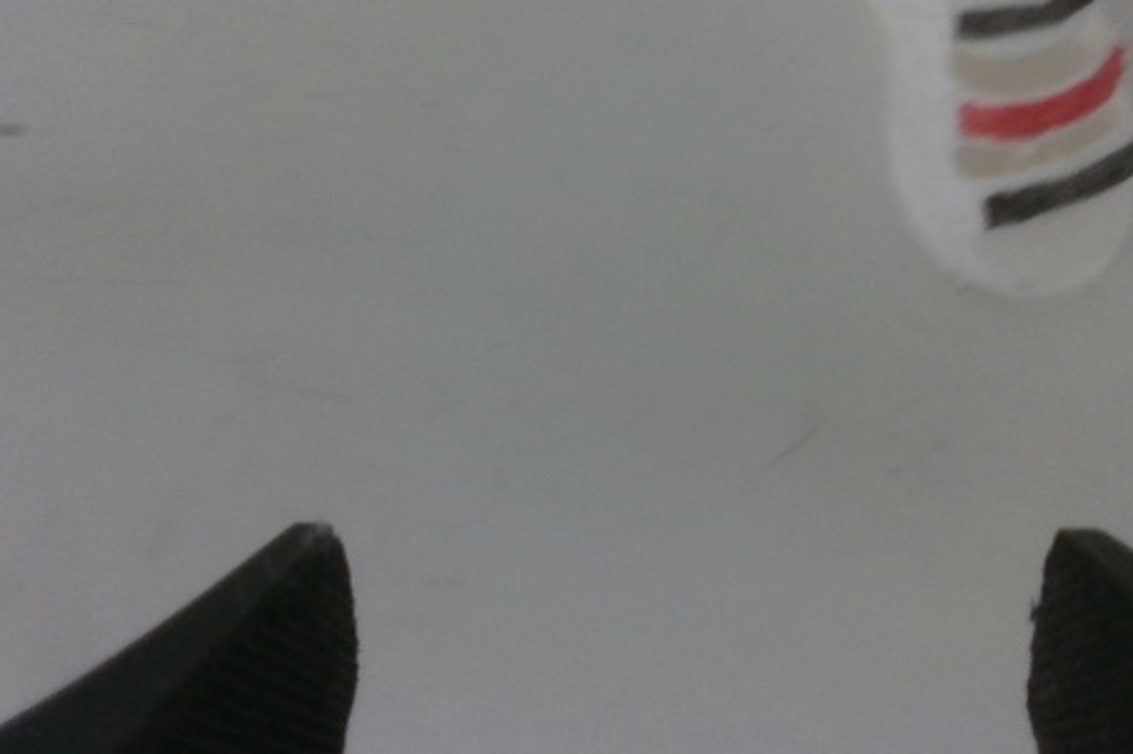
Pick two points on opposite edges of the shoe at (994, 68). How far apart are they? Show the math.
Physical size ~ 5.5 cm
Edge pixels: (891, 81), (1124, 53)
Size in the image = sqrt((1124 - 891)**2 + (81 - 53)**2) = 235 px
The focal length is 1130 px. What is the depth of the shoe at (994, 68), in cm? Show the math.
Distance = focal length * physical size / size in the image = 1130 * 5.5 / 235 = 26.4 cm
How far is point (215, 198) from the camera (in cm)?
29.1
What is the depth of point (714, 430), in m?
0.304
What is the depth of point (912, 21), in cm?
27.6
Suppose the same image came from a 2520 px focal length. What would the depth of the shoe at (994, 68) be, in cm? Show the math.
Distance = focal length * physical size / size in the image = 2520 * 5.5 / 235 = 59.0 cm
